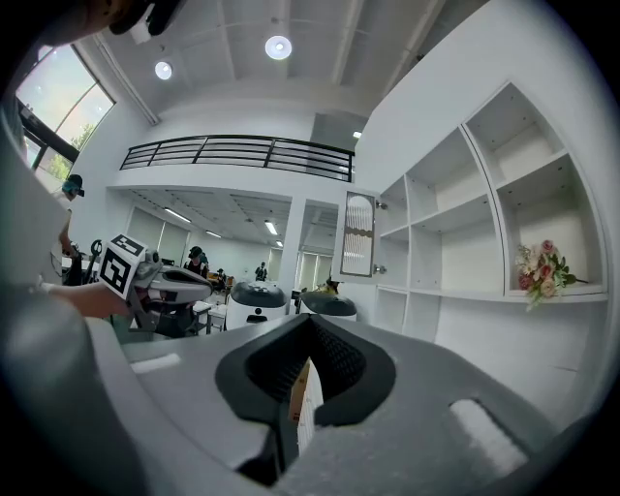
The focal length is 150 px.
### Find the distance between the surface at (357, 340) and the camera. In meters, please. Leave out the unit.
0.07

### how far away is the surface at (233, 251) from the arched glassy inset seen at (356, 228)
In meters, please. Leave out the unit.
5.64

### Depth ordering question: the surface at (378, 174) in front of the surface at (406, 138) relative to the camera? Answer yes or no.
no

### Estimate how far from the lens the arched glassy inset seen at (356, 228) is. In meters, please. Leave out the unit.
0.90

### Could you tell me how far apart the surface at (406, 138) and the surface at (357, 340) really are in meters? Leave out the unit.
1.51

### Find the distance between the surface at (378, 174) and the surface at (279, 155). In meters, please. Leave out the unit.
1.74

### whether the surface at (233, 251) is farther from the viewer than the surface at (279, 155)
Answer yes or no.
yes

